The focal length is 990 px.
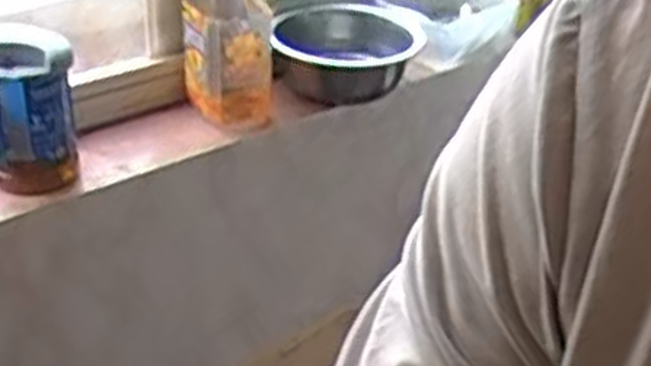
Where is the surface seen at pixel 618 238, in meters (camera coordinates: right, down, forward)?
(0.082, 0.016, 0.275)

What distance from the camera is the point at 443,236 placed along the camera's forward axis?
1.072ft

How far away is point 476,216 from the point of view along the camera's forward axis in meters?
0.31

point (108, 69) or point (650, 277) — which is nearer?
point (650, 277)

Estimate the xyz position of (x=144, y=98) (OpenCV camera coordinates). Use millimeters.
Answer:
(-198, -93, 1106)

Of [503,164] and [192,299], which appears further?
[192,299]

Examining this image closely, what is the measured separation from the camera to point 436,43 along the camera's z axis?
118.8 centimetres

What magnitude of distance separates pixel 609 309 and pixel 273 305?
929 millimetres

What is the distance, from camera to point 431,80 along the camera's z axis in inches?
48.39

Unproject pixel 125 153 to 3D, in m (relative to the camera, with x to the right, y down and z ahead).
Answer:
(-0.205, -0.030, 1.036)

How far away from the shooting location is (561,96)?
0.29 m

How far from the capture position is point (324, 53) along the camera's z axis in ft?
3.69

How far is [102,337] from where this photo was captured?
104.5cm

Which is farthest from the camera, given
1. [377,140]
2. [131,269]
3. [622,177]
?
[377,140]

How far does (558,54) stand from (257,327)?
93.0 cm

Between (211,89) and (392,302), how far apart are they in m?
0.72

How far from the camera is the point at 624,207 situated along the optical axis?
0.897 feet

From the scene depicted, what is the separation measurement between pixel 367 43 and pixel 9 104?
0.43 m

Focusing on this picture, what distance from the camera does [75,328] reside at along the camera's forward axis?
1012 millimetres

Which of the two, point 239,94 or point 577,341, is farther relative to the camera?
point 239,94

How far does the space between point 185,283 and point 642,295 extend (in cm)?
85.8

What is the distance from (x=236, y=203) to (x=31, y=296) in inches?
9.80

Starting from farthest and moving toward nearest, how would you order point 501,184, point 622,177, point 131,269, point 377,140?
point 377,140 > point 131,269 > point 501,184 > point 622,177
